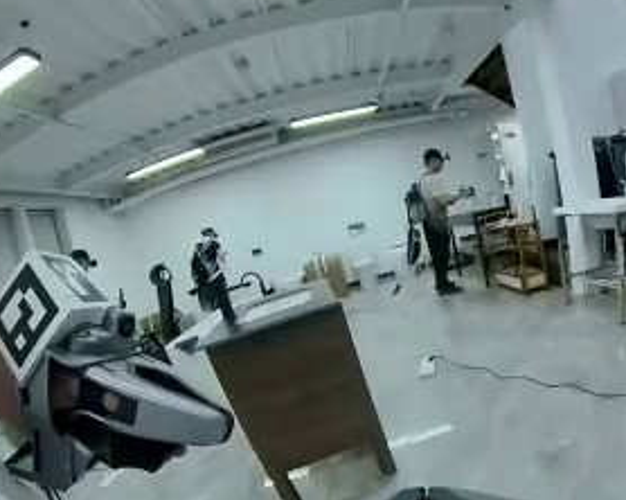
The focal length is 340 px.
depth from camera for the brown table at pixel (305, 386)
=> about 1.09 m
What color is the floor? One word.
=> Gray
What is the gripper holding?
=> The gripper doesn't appear to be holding anything.
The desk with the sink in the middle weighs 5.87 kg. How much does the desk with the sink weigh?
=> It weighs 5.87 kg.
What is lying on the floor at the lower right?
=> A black cable
What is the distance between the camera and the spot at (154, 244)?
=> about 5.37 m
